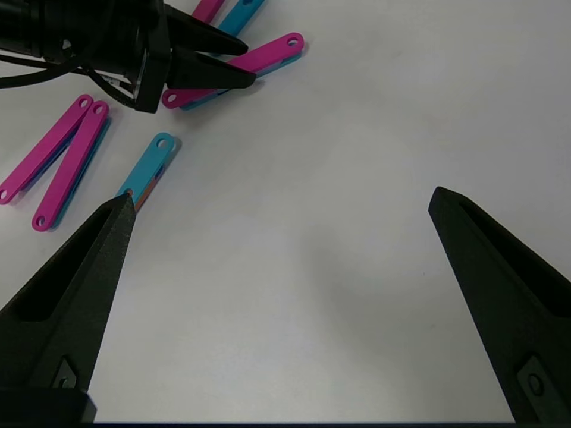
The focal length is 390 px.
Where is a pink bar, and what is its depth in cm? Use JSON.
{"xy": [71, 167], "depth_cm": 33.9}
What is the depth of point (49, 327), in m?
0.074
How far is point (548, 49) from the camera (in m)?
0.275
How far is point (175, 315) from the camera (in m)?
0.283
